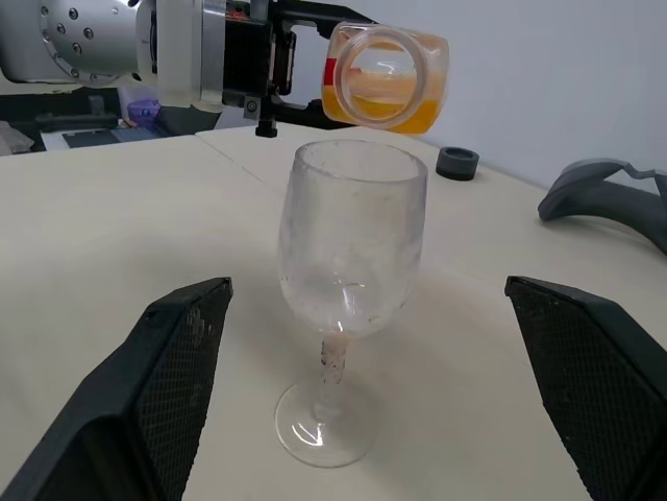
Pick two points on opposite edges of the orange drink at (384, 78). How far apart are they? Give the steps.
Actual span ≈ 4.2 cm
Edge pixels: (377, 127), (393, 28)
Span in the image = √((393 - 377)² + (127 - 28)²) = 100 px
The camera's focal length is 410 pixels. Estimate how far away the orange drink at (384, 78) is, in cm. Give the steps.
Distance = focal length · actual span / span in the image = 410 · 4.2 / 100 = 17.2 cm
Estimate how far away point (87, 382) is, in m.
0.062
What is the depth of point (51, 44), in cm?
22.5
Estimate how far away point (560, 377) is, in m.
0.081
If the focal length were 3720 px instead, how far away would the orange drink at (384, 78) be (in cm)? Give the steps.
Distance = focal length · actual span / span in the image = 3720 · 4.2 / 100 = 156.2 cm
